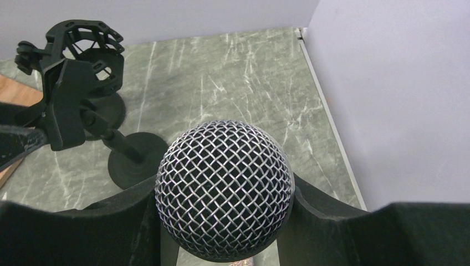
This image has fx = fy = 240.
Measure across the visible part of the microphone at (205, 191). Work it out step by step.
Physical size: about 5.0 cm
Edges: (155, 191), (294, 191)
Apparent size = 294 - 155 = 139 px
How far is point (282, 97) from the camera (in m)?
0.513
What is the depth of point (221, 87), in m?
0.506
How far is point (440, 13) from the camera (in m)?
0.290
